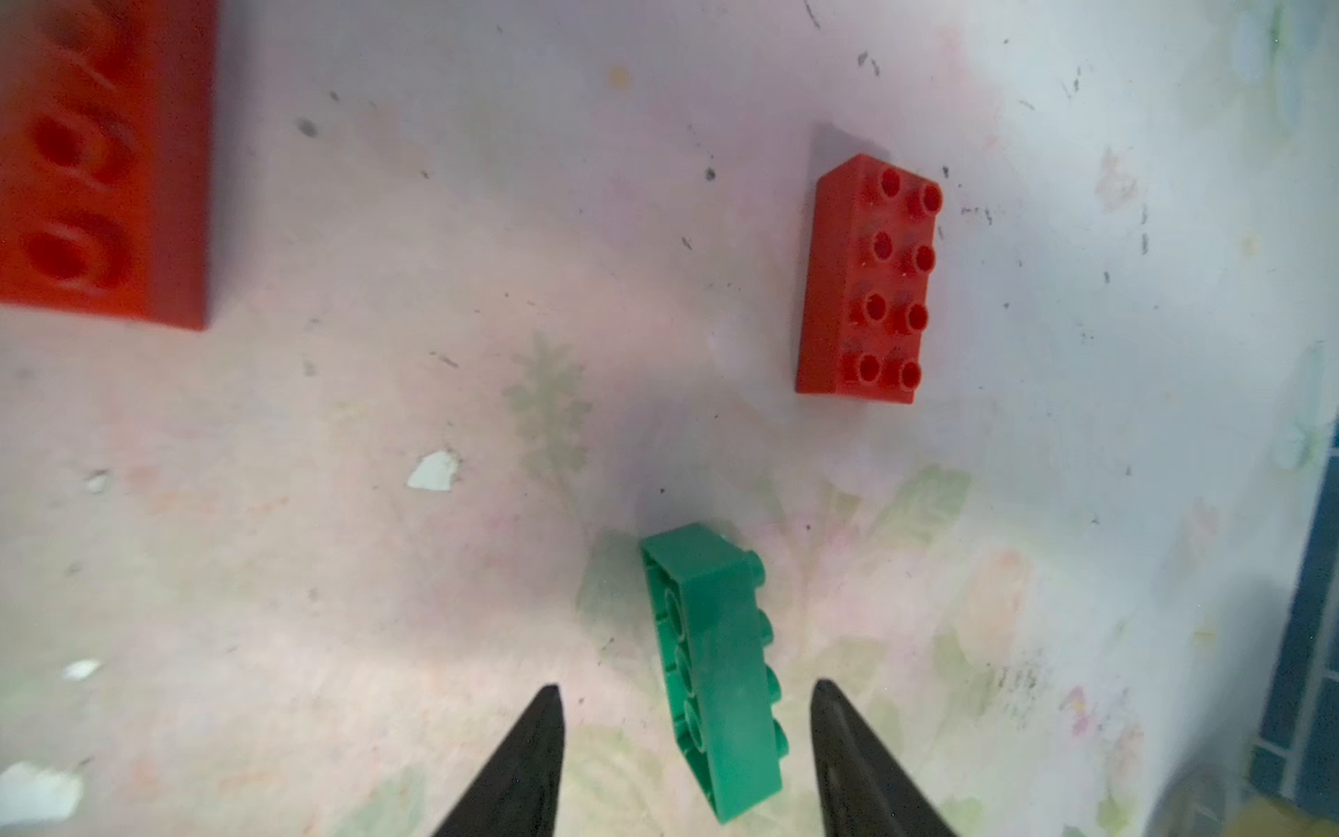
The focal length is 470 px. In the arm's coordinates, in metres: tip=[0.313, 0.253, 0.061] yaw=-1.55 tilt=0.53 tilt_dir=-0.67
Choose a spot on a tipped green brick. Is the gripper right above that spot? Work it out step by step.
Tipped green brick: pixel (713, 674)
Going straight down, the gripper lands at: (624, 609)
Offset right in the picture ~ 0.014 m
Offset up in the picture ~ -0.004 m
Picture right, in the arm's axes = (cos(yaw), sin(yaw)) = (cos(-1.55), sin(-1.55)) = (0.021, -1.000)
Picture up, in the arm's axes = (-sin(yaw), cos(yaw)) = (1.000, 0.021)
Move = offset right * picture right + offset up * picture up = 0.014 * (0.021, -1.000) + (-0.004) * (1.000, 0.021) = (-0.004, -0.014) m
New position = tip + move = (0.313, 0.253) + (-0.004, -0.014) = (0.309, 0.239) m
Distance to move = sqrt((-0.004)**2 + (-0.014)**2) = 0.015 m
Lined up (within 0.02 m)? 0.015 < 0.02, so yes
